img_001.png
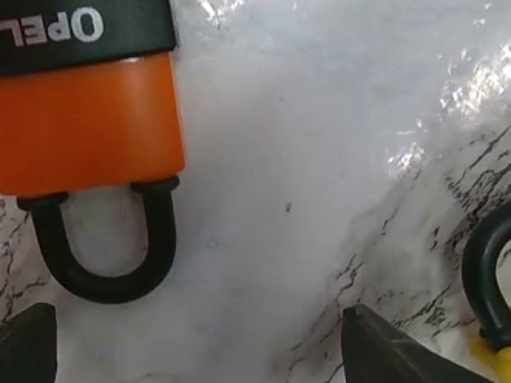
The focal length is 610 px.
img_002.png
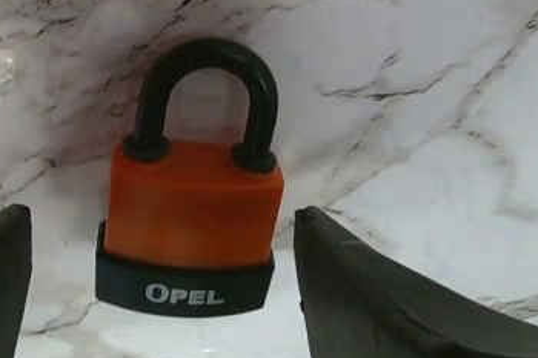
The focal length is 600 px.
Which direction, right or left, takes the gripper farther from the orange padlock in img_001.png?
right
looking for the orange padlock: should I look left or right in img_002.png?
left
